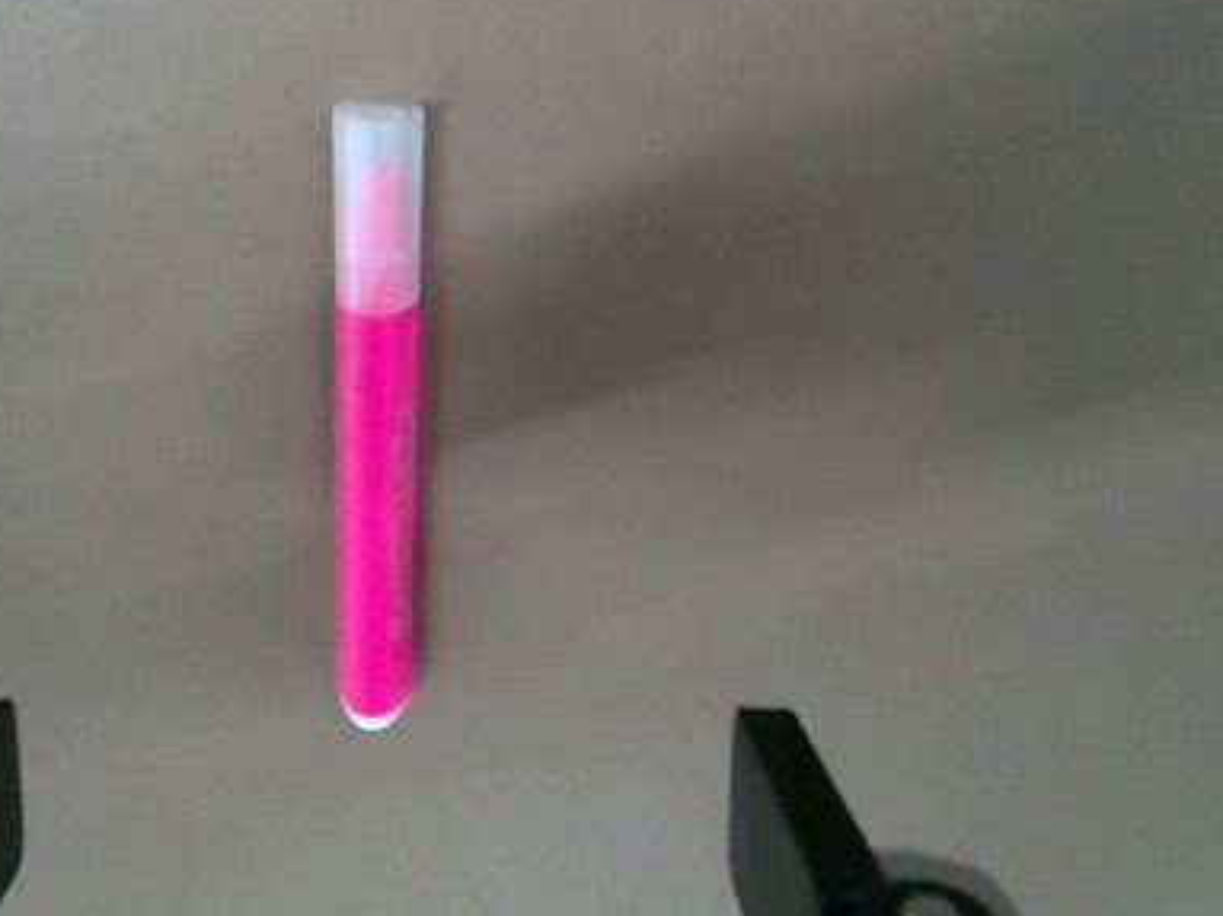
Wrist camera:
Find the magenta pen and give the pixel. 372,445
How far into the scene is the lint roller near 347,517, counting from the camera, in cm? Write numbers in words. lint roller not found
